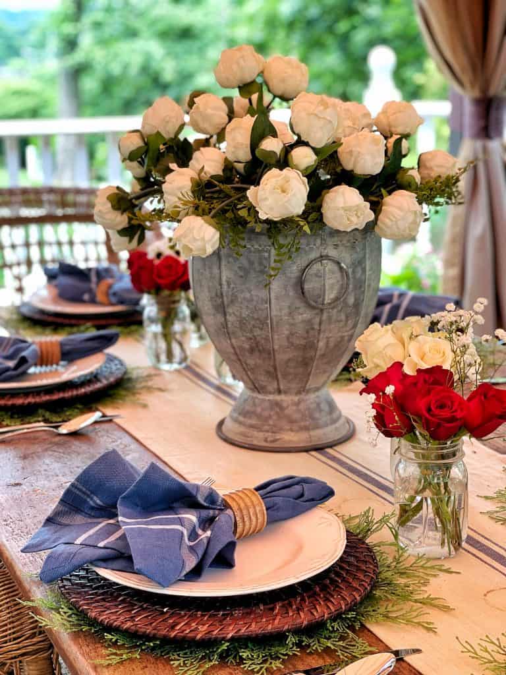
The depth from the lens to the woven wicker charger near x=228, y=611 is 4.7ft.
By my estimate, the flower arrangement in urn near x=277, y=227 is 5.9ft from the camera.
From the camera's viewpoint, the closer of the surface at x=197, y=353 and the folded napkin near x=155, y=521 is the folded napkin near x=155, y=521.
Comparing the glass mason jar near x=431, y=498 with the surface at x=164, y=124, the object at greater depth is the surface at x=164, y=124.
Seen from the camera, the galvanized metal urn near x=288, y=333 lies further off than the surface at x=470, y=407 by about 1.3ft.
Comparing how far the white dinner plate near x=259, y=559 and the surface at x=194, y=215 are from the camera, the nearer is the white dinner plate near x=259, y=559.
